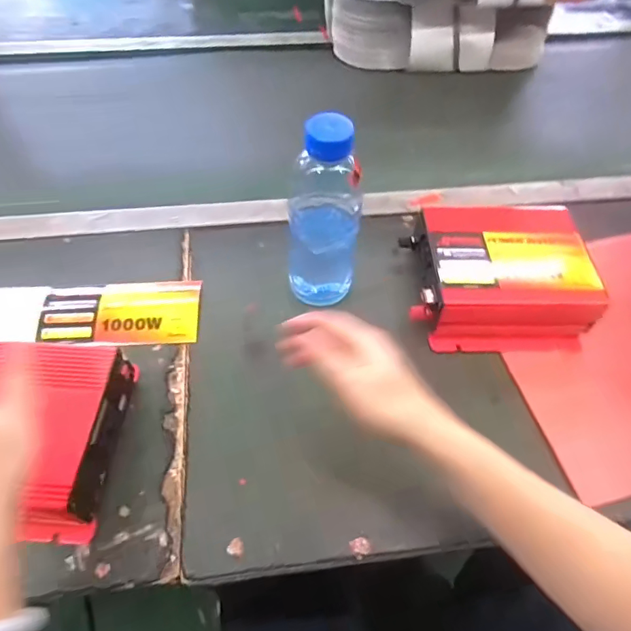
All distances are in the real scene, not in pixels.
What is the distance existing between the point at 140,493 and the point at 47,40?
0.794 metres

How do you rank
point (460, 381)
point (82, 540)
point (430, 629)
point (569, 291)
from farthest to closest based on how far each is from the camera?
point (430, 629)
point (460, 381)
point (569, 291)
point (82, 540)

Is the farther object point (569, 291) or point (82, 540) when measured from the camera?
point (569, 291)

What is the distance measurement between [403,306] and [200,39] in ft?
2.061

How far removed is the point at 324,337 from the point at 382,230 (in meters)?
0.276

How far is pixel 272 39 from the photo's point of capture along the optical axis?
854 mm

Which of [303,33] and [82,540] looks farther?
[303,33]

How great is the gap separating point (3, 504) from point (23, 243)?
0.394 m

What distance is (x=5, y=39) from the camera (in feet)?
2.608

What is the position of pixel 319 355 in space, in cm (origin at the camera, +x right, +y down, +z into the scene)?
(0.3, 3.1, 35.9)

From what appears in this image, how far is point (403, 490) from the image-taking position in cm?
43.1

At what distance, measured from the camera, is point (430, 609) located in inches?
33.01

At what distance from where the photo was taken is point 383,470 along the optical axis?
0.438 m

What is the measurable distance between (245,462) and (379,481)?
12.6cm

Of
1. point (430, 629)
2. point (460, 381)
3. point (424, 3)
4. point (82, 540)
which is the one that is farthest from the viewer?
point (430, 629)

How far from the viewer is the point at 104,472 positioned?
0.417m

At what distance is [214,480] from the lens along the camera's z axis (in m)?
0.431

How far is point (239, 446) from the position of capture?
1.463 feet

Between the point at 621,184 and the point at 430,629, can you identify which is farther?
the point at 430,629

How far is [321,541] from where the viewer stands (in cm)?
41.2

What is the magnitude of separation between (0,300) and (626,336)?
2.237 feet

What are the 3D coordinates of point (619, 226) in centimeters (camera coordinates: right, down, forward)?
(39.2, -11.4, 61.2)

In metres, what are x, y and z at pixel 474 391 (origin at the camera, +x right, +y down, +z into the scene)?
(0.178, 0.086, 0.526)
